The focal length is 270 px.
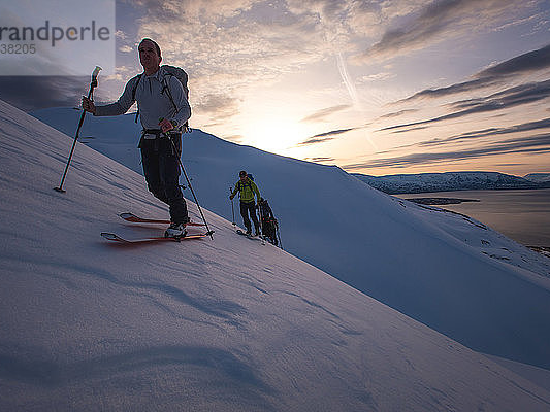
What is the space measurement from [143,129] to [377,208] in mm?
16968

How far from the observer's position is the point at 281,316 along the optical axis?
7.71 ft

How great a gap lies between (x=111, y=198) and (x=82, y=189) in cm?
46

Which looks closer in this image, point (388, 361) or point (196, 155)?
point (388, 361)

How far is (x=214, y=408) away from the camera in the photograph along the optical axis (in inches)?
47.4

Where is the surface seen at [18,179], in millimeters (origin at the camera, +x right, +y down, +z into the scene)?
(-2792, -285, 2866)

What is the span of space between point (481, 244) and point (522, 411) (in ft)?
74.9

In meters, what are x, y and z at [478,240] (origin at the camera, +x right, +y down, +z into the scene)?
(16.27, 2.78, 22.01)

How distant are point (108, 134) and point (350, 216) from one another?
28.7m

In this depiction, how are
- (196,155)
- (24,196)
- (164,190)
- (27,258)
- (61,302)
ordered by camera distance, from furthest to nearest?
(196,155), (164,190), (24,196), (27,258), (61,302)

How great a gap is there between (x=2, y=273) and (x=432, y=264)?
629 inches

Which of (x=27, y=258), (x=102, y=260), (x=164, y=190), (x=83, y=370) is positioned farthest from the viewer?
(x=164, y=190)

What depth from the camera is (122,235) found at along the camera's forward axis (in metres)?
2.82

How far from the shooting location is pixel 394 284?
1209 cm

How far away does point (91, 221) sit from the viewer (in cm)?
282

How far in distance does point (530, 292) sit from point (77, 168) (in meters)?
18.0

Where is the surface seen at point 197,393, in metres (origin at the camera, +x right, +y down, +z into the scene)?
(-0.36, 0.86, 1.23)

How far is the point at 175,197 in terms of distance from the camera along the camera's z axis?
11.3 feet

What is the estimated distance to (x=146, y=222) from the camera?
3.72m

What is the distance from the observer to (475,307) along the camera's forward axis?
38.6 ft

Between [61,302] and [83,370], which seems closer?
[83,370]

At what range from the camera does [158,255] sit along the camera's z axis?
8.73ft
